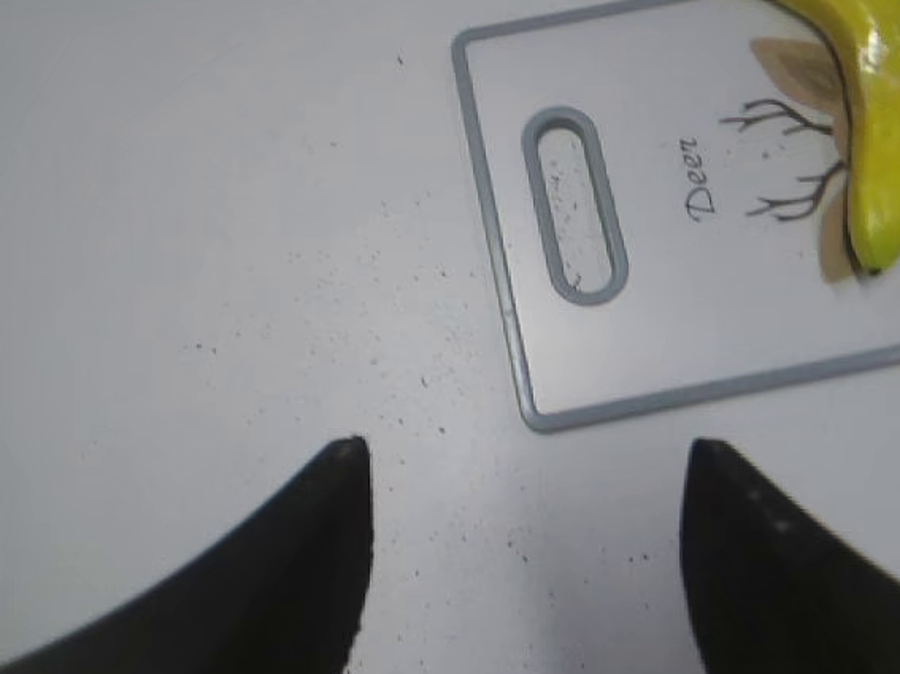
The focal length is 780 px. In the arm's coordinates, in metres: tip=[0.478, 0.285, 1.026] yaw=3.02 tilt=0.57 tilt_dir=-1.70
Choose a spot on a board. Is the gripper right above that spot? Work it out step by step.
Board: at (667, 346)
Where the gripper would land: (514, 472)
Gap right in the image ≈ 0.072 m
Gap up in the image ≈ 0.060 m
Image right, in the arm's axes = (cos(yaw), sin(yaw)) = (cos(3.02), sin(3.02)) = (-0.993, 0.121)
Image up, in the arm's axes = (-sin(yaw), cos(yaw)) = (-0.121, -0.993)
Move = gap right * image right + gap up * image up = 0.072 * (-0.993, 0.121) + 0.060 * (-0.121, -0.993) = (-0.079, -0.051) m
Target = tip + move = (0.478, 0.285) + (-0.079, -0.051) = (0.399, 0.234) m
Distance to move = sqrt((-0.079)^2 + (-0.051)^2) = 0.094 m
Lined up (within 0.02 m)? 0.094 >= 0.02, so no
